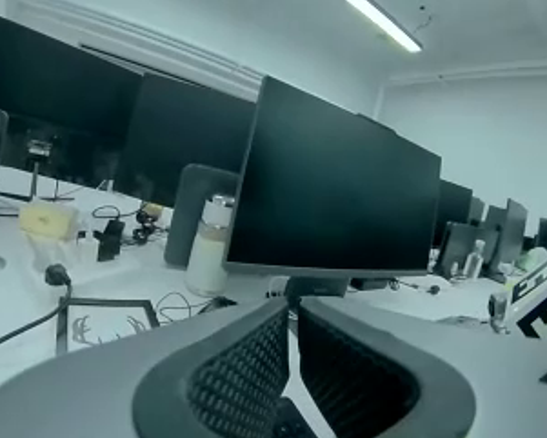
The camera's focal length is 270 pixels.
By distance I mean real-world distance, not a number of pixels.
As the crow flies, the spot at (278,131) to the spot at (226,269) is 235 millimetres.
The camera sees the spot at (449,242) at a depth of 1165 millimetres.
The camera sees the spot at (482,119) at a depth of 2772 millimetres.
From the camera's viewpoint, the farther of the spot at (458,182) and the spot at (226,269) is the spot at (458,182).
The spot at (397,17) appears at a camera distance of 2775 millimetres.
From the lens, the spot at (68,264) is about 435 millimetres away.
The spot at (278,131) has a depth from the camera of 428 millimetres.
